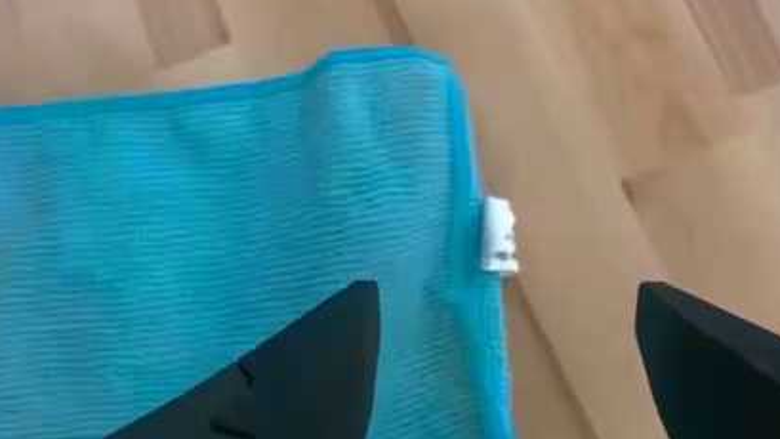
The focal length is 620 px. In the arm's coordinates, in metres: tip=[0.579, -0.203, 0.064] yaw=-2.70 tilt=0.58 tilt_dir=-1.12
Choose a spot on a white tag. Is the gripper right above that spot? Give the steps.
White tag: pixel (500, 235)
Spot straight below the gripper: (509, 323)
Offset right in the image: about -0.002 m
Offset up in the image: about 0.023 m
Image right, in the arm's axes = (cos(yaw), sin(yaw)) = (cos(-2.70), sin(-2.70)) = (-0.904, -0.427)
Image up, in the arm's axes = (-sin(yaw), cos(yaw)) = (0.427, -0.904)
Move = offset right * image right + offset up * image up = -0.002 * (-0.904, -0.427) + 0.023 * (0.427, -0.904) = (0.012, -0.020) m
Goal = tip + move = (0.579, -0.203) + (0.012, -0.020) = (0.591, -0.223) m
Length of the move = sqrt(0.012^2 + (-0.020)^2) = 0.023 m
Lined up (within 0.02 m)? 0.023 >= 0.02, so no
